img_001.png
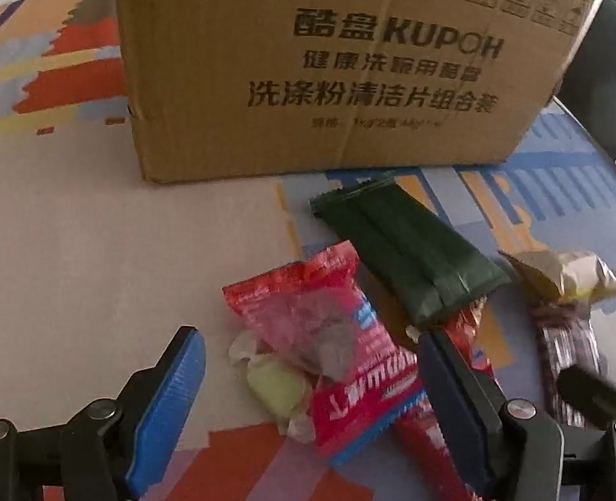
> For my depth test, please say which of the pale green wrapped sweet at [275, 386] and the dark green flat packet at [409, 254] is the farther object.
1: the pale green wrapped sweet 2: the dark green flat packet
2
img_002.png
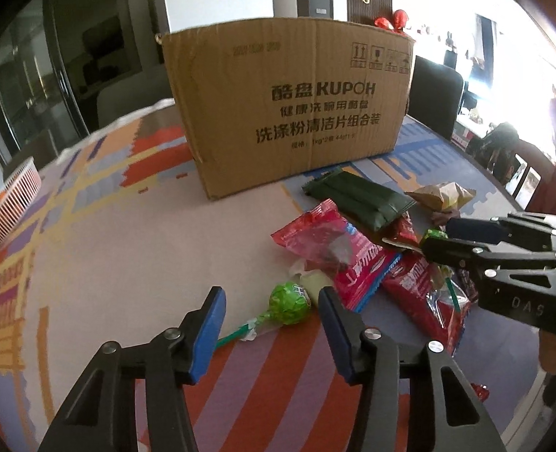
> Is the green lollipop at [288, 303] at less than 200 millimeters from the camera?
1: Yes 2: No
1
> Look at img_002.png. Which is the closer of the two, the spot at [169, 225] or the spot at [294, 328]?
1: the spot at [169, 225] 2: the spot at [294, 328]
2
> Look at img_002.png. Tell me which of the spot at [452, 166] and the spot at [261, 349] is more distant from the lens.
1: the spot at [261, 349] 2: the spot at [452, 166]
2
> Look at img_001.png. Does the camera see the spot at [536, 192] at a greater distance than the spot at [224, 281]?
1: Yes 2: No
1
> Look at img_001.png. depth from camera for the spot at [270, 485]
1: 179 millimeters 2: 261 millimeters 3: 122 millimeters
3
